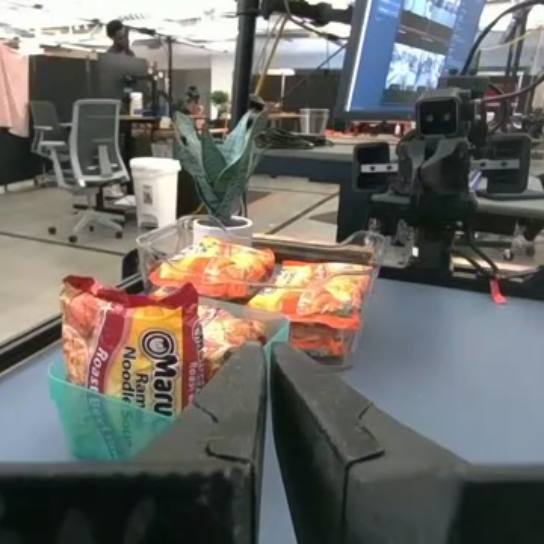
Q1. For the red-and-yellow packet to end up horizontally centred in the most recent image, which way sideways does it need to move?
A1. Right.

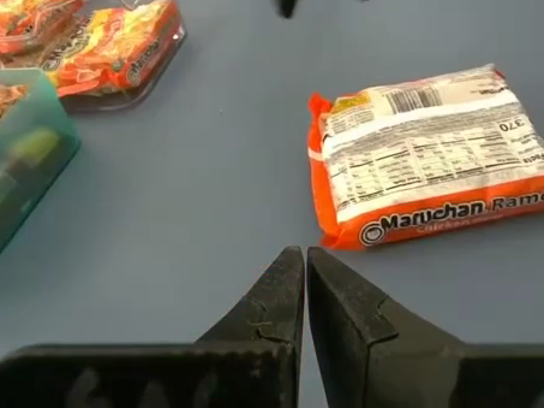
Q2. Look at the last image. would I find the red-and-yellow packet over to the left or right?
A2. Right.

